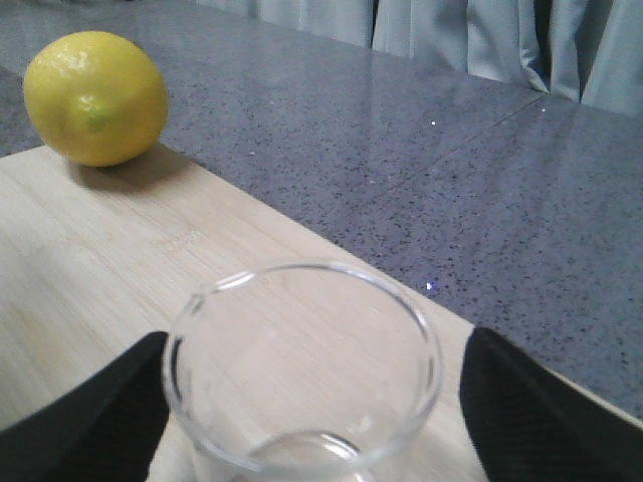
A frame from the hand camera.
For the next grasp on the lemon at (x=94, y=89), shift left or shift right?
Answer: Left, judging by the image.
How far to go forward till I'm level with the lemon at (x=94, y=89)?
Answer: Around 12.6 cm forward.
